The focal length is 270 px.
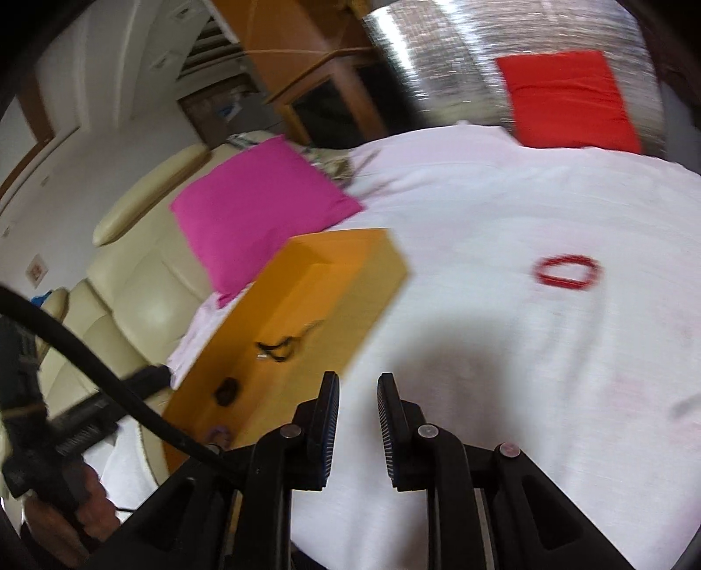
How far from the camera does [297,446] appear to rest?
7.3 cm

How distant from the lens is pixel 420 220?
400 mm

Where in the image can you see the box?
(368,281)

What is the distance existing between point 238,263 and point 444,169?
48.4 centimetres

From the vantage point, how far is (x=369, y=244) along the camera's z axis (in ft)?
1.003

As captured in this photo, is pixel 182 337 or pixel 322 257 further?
pixel 182 337

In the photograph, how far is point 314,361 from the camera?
0.230m

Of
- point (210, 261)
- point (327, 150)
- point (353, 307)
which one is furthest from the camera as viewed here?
point (327, 150)

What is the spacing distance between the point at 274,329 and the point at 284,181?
376mm

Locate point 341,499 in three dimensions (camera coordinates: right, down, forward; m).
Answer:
(-0.011, 0.153, 0.177)

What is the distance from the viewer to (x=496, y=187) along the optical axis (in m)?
0.377

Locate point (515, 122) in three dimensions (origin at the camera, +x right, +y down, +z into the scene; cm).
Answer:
(45.5, -52.6, 52.1)

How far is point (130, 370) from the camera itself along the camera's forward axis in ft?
1.948

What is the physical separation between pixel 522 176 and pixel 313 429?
502 millimetres

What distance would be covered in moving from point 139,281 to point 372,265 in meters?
0.676

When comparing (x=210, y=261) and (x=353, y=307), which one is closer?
(x=353, y=307)

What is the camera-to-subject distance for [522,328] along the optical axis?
19.6 cm

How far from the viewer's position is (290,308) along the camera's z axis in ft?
1.263
